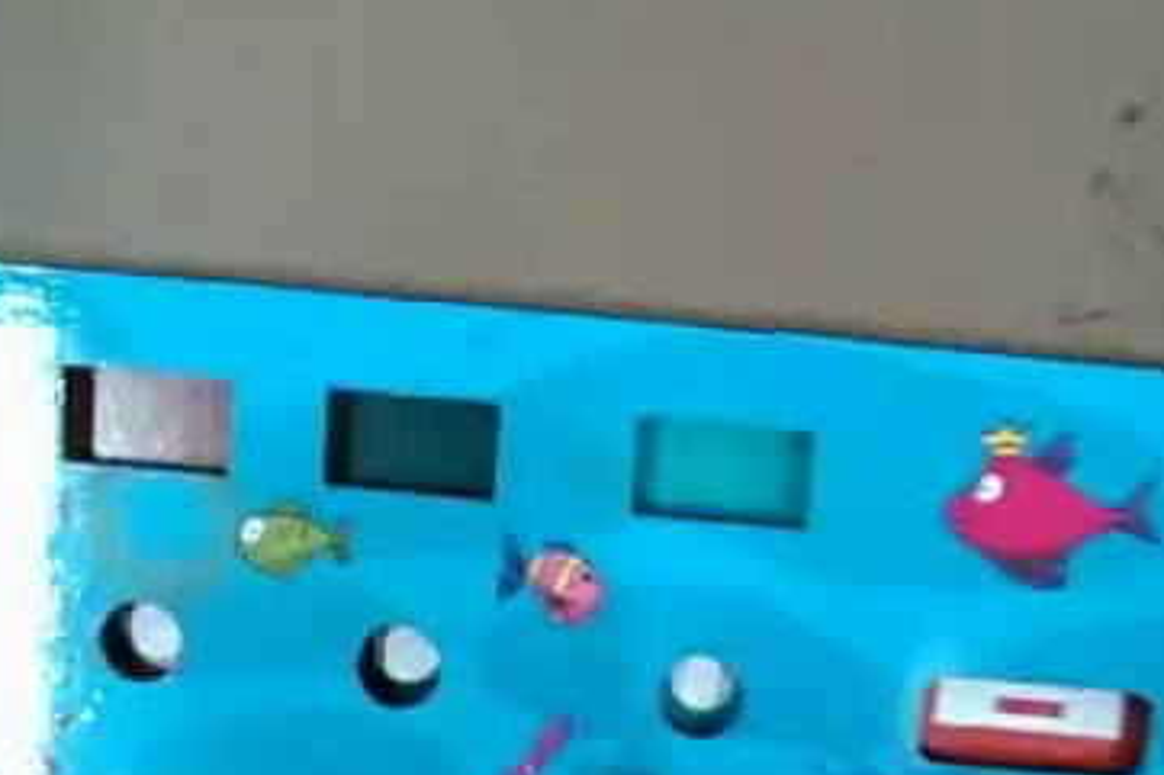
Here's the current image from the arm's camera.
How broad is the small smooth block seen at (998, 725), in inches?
~0.5 in.
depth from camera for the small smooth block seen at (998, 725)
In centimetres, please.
~18.5 cm.
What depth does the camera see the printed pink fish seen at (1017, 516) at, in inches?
~7.1 in.
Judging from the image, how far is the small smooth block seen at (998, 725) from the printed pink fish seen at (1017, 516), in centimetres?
~3.1 cm.
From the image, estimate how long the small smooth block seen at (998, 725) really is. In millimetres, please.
~34 mm.
